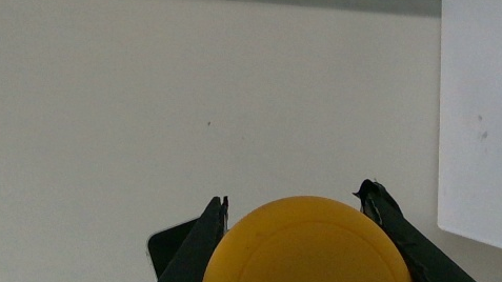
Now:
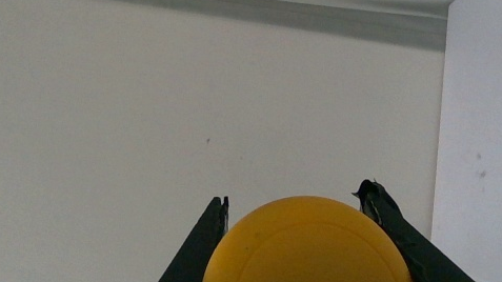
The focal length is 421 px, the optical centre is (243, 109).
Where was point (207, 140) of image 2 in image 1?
[208, 123]
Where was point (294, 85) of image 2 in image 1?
[291, 62]
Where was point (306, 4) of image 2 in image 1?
out of view
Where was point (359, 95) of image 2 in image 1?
[357, 67]
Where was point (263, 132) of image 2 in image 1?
[263, 111]
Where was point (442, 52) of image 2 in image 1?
[438, 17]
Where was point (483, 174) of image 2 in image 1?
[485, 135]
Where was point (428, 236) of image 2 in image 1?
[436, 202]
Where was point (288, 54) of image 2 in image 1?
[283, 31]
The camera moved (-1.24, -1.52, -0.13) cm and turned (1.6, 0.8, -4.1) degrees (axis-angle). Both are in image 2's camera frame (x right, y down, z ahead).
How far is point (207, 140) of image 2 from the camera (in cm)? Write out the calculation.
In image 1: (208, 123)
Lens distortion: small
Without the rotation = (208, 123) rotated by (-1.6, -0.8, 4.1) degrees = (201, 132)
Parallax in y = 132 - 140 = -8 px, too small to triangulate
Depth by eye ≈ 79.6 cm
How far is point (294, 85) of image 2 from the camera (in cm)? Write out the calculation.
In image 1: (291, 62)
Lens distortion: small
Without the rotation = (291, 62) rotated by (-1.6, -0.8, 4.1) degrees = (288, 77)
Parallax in y = 77 - 85 = -8 px, too small to triangulate
Depth by eye ≈ 80.5 cm
